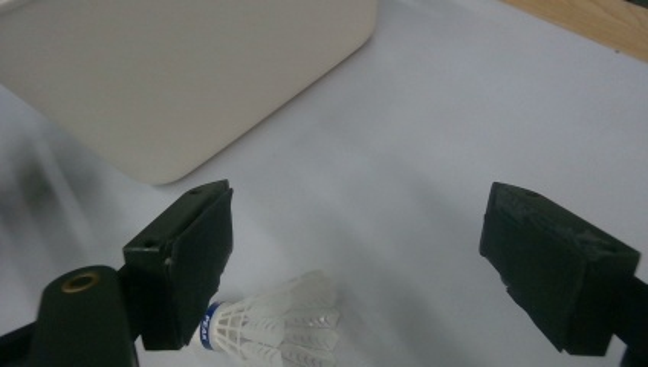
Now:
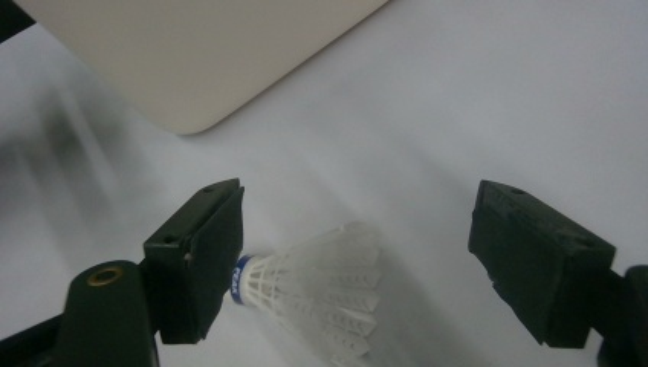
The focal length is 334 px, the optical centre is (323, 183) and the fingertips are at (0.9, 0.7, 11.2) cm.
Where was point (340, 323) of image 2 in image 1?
[302, 362]
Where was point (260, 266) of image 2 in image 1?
[228, 313]
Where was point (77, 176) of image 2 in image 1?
[49, 226]
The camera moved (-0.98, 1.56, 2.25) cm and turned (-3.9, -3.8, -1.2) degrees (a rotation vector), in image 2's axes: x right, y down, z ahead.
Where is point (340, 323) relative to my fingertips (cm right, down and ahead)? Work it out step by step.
Same point in image 1: (302, 362)
Lens distortion: small
Corrected for the turn = (302, 362) rotated by (3.9, 3.8, 1.2) degrees = (321, 333)
Disparity in x = 321 - 340 = -19 px
Pixels from centre = 321 - 323 = -2 px
Depth = (focal length × move right - pixels from centre × move ahead) / disparity = (334 × (-0.98) - (-2) × 2.25) / (-19) = (-327.32 - (-4.5)) / (-19) = -322.82 / (-19) = 17.0 cm
Right of the camera = (x - centre x) × depth / focal length = (340 - 323) × 17.0 / 334 = 0.9 cm
Down from the camera = (y - centre y) × depth / focal length = (323 - 183) × 17.0 / 334 = 7.1 cm
Offset = (right, down, depth) - fingertips = (0.9, 7.1, 17.0) - (0.9, 0.7, 11.2) = (0.0, 6.4, 5.8) cm
Between the fingers? no
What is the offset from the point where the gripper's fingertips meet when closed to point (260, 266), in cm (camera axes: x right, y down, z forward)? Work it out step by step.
Same point in image 1: (228, 313)
Lens distortion: small
Corrected for the turn = (228, 313) rotated by (3.9, 3.8, 1.2) degrees = (251, 284)
Disparity in y = 284 - 266 = 18 px
Pixels from centre = 284 - 183 = 101 px
Depth = (focal length × move down - pixels from centre × move ahead) / disparity = (334 × 1.56 - 101 × 2.25) / 18 = (521.04 - 227.25) / 18 = 293.79 / 18 = 16.3 cm
Right of the camera = (x - centre x) × depth / focal length = (260 - 323) × 16.3 / 334 = -3.1 cm
Down from the camera = (y - centre y) × depth / focal length = (266 - 183) × 16.3 / 334 = 4.1 cm
Offset = (right, down, depth) - fingertips = (-3.1, 4.1, 16.3) - (0.9, 0.7, 11.2) = (-4.0, 3.4, 5.1) cm
Between the fingers? no
